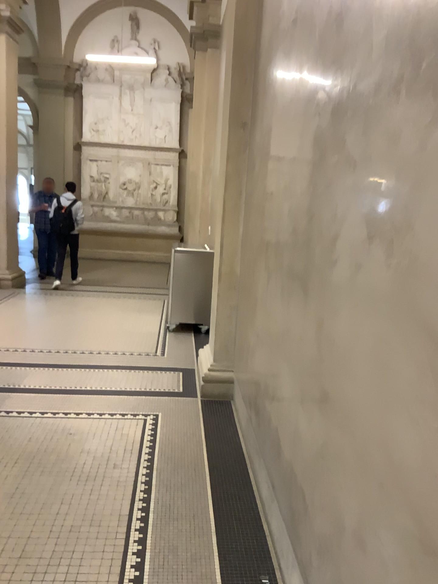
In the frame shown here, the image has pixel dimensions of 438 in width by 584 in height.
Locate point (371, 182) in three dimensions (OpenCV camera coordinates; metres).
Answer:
(0.41, -0.29, 1.31)

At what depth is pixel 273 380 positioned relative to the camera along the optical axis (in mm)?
2426

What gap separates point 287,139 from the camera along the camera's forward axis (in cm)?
236

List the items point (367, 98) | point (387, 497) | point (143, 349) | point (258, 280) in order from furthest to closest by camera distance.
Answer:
point (143, 349)
point (258, 280)
point (367, 98)
point (387, 497)

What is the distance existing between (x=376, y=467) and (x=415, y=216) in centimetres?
61

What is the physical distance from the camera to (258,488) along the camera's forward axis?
2.63 metres

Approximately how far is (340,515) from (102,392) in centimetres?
282

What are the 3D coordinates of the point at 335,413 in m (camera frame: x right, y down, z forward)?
(0.36, 0.38, 1.52)

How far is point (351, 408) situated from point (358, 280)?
1.19 ft

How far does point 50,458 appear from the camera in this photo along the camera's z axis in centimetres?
289

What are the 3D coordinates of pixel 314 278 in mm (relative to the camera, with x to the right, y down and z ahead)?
(357, -45, 1842)

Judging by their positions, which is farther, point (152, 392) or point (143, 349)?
point (143, 349)

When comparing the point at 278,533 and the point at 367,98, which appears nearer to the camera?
the point at 367,98

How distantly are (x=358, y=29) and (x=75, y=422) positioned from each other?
2932mm

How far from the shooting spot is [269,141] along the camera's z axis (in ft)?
9.32

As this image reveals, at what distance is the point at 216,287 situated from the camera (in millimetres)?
4082

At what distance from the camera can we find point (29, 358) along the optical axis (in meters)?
4.57

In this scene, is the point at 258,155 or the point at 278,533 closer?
the point at 278,533

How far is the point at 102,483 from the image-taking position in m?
2.66

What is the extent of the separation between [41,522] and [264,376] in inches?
51.4

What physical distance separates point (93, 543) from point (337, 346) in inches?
59.3

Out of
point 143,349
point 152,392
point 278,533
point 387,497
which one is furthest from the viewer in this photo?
point 143,349

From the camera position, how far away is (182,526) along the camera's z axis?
7.70ft
